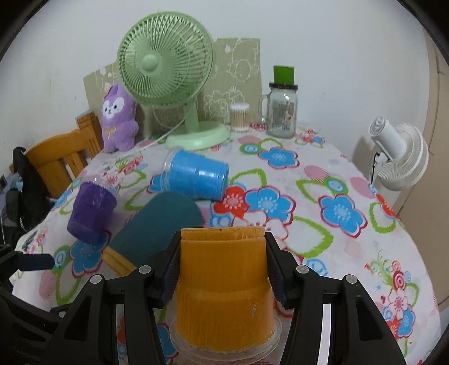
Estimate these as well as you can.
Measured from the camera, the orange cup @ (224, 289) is 0.08 m away.
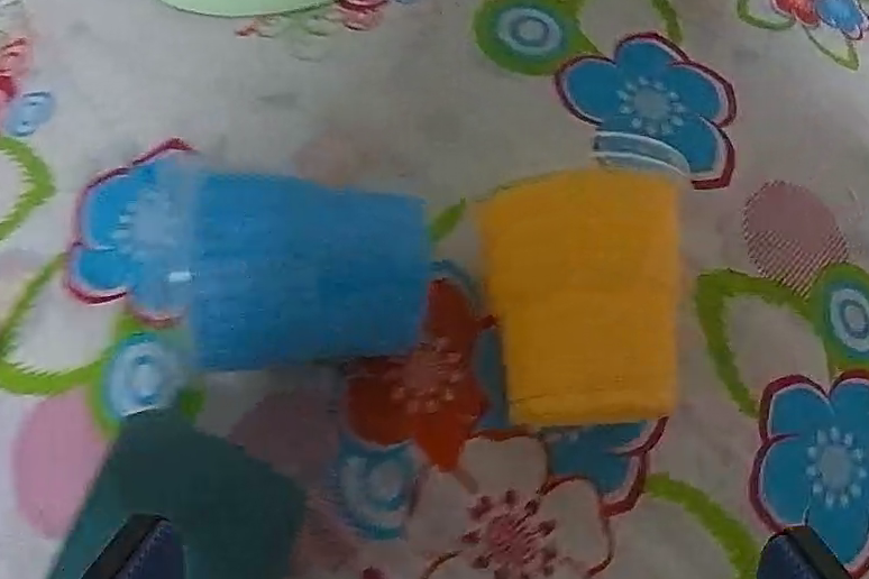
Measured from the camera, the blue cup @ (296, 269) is 0.19 m away.
